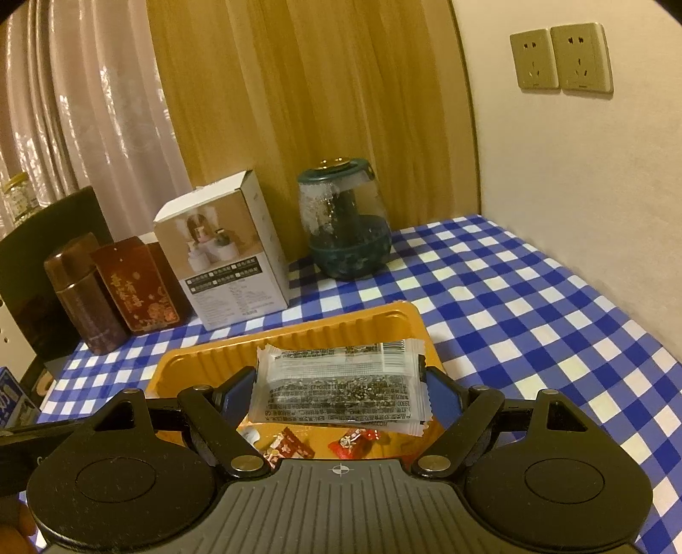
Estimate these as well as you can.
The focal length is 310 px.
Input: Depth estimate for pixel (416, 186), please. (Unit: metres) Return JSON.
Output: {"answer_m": 0.543}
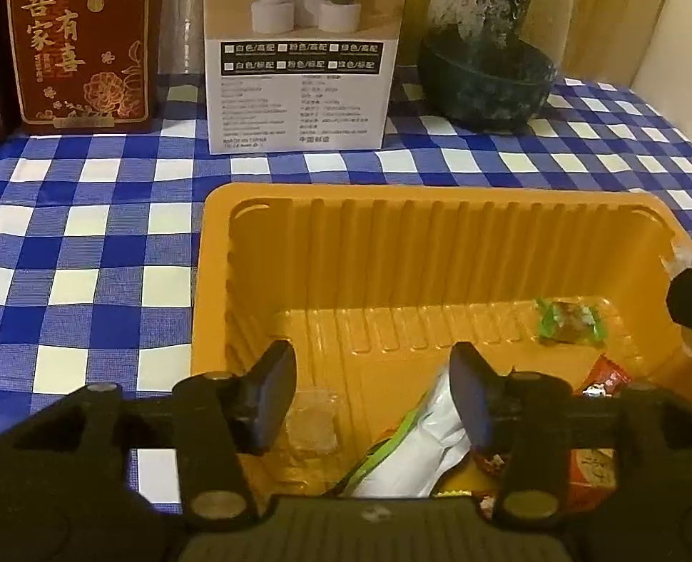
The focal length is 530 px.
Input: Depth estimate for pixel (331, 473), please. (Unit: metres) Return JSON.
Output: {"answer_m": 0.230}
